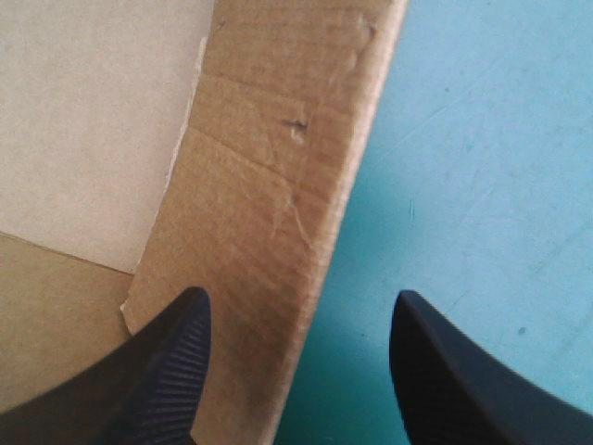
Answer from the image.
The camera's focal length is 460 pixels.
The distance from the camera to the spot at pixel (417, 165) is 21 cm.
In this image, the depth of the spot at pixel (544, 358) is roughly 21 cm.
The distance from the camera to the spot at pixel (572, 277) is 21 cm.
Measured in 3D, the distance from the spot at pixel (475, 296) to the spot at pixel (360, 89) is 14 cm.
